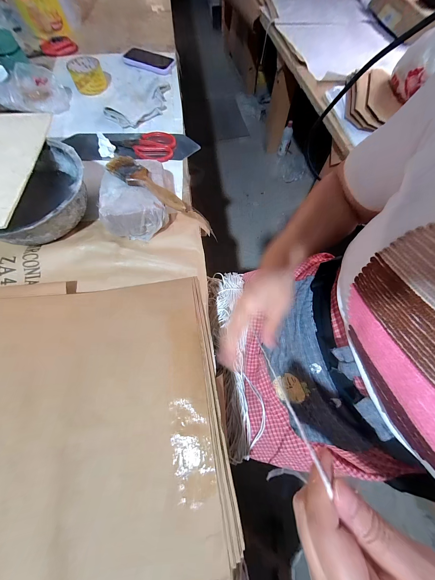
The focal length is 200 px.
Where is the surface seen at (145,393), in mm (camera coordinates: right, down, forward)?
(-101, 145, 285)

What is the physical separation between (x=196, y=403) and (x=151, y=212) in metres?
0.312

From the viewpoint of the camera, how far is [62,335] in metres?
0.284

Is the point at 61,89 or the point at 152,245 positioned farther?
the point at 61,89

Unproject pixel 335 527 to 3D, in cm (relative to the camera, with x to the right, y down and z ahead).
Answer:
(6.2, 12.6, 10.8)

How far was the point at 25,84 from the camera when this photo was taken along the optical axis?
0.527 m

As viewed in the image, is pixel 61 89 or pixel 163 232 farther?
pixel 61 89

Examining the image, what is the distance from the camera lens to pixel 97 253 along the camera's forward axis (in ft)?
1.238

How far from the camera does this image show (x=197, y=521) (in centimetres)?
23.5

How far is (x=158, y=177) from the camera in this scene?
0.386 meters

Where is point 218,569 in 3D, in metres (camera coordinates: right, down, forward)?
(0.002, 0.312, 0.227)

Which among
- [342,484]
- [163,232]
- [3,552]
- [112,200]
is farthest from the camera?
[163,232]

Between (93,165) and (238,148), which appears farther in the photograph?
(238,148)

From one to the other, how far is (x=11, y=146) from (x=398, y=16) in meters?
1.616

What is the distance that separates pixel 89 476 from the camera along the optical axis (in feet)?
0.809

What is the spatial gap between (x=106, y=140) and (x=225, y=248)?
728mm

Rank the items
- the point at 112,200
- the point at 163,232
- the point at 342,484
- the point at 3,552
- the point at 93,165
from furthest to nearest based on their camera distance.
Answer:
1. the point at 93,165
2. the point at 163,232
3. the point at 112,200
4. the point at 3,552
5. the point at 342,484

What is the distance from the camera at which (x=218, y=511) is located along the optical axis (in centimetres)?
24.3

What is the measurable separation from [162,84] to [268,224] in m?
0.830

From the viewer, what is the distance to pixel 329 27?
3.386ft

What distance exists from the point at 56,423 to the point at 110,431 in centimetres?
7.0

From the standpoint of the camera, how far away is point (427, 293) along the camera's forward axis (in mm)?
145

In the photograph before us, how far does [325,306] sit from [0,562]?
45.8 centimetres
